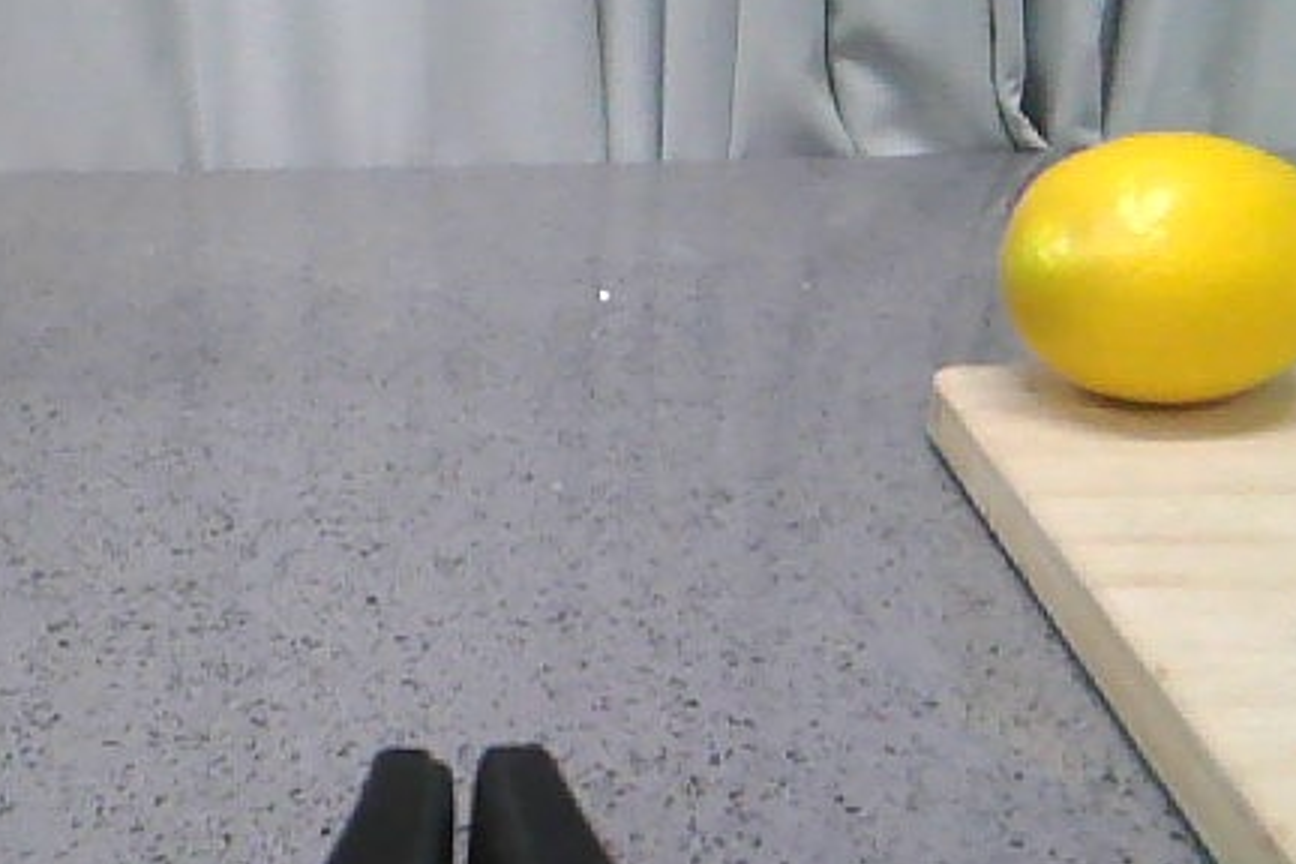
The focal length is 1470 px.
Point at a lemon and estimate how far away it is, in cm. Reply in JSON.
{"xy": [1171, 262], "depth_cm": 33.2}
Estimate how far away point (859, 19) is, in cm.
69.2
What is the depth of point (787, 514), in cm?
36.4
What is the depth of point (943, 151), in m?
0.71
